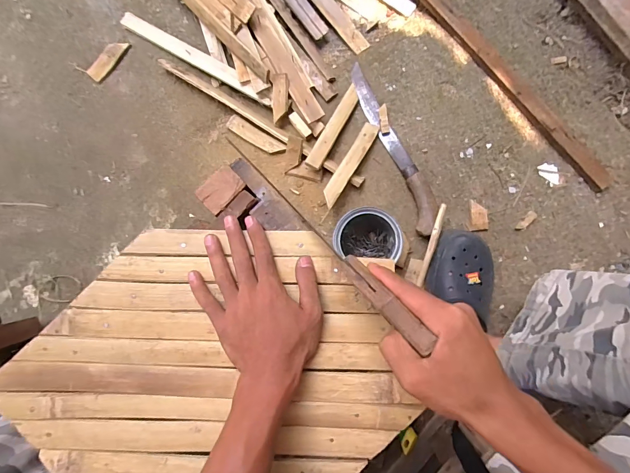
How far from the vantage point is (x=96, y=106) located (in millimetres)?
734

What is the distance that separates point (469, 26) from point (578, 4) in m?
0.21

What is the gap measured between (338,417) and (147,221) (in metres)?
0.54

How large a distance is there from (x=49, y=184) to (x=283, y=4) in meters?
0.59

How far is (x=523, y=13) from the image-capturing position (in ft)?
2.32

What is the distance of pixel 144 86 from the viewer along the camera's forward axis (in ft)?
2.42

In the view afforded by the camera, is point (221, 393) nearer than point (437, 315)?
No

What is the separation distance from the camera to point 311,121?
26.44 inches

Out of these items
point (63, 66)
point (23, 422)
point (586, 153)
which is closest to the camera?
point (23, 422)

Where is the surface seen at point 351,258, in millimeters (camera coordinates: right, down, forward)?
(34, 20, 343)

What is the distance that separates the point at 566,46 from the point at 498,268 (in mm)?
460

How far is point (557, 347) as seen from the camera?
0.45 metres

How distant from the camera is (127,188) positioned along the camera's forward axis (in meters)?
0.72

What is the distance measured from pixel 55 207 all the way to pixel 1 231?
125 mm

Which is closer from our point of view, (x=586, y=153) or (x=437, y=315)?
(x=437, y=315)

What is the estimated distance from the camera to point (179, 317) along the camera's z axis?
40.0 cm

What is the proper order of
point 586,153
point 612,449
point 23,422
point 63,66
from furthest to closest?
point 63,66 → point 586,153 → point 23,422 → point 612,449

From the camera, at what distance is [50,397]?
395 mm

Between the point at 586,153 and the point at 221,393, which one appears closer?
the point at 221,393

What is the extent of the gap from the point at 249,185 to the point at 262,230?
0.06 m

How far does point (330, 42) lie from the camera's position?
2.451 ft

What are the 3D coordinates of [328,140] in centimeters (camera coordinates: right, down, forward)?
(2.5, -17.8, 67.1)

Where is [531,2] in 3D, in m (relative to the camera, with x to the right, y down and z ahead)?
(0.422, -0.457, 0.707)
